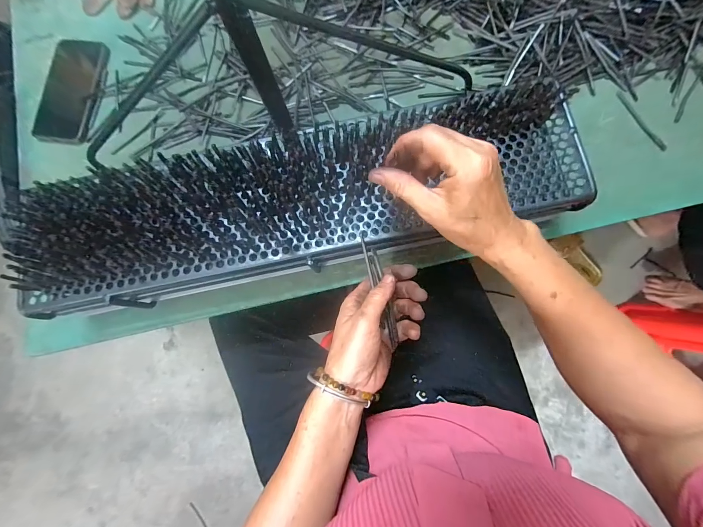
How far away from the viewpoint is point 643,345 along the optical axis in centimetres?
24.8

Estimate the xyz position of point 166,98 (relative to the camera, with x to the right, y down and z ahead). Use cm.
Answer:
(-27.6, -24.6, 46.1)

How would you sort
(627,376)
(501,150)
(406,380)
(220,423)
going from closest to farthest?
1. (627,376)
2. (501,150)
3. (406,380)
4. (220,423)

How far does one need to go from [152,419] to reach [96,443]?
0.638 ft

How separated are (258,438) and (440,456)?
0.316 metres

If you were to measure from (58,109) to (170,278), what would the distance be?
37.9cm

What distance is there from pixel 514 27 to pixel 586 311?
41.0 centimetres

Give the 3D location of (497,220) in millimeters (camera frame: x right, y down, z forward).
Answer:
(112, -33, 238)

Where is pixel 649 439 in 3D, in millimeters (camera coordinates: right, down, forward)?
(246, 146, 256)

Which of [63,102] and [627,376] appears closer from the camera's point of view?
[627,376]

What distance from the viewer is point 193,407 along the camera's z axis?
0.975m

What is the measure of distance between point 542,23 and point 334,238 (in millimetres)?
412

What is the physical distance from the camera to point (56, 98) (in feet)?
1.534

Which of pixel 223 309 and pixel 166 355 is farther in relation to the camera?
pixel 166 355

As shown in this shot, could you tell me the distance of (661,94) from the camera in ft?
1.389

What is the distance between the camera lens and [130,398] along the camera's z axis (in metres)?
1.001

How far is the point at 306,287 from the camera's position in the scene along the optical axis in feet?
1.303

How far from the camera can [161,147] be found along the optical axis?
1.465ft

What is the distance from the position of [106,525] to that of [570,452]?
1.406m

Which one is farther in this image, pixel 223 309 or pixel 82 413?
pixel 82 413

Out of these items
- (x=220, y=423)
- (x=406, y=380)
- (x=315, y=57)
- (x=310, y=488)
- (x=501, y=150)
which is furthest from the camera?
(x=220, y=423)

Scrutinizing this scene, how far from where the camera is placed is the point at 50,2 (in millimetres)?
505

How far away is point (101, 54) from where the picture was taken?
1.565ft
